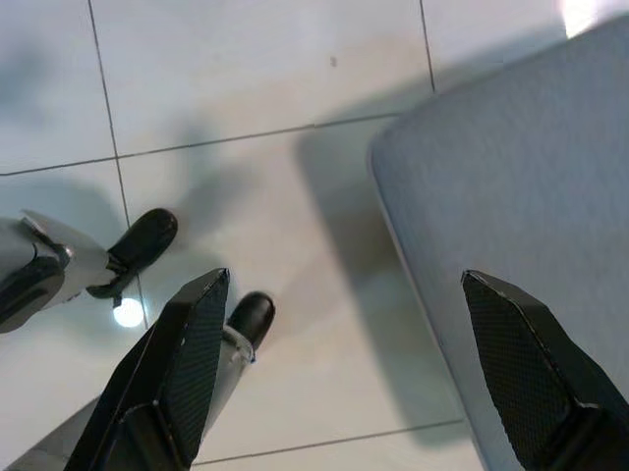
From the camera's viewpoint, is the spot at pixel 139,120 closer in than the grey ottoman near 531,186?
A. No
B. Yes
A.
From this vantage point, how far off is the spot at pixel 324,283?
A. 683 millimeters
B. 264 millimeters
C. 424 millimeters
A.
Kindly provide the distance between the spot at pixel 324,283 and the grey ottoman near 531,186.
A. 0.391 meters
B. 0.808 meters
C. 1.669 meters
A.
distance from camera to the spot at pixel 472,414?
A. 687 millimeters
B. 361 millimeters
B.
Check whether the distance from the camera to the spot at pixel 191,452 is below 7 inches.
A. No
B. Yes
B.
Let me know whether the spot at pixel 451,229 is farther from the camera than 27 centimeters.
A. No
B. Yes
B.
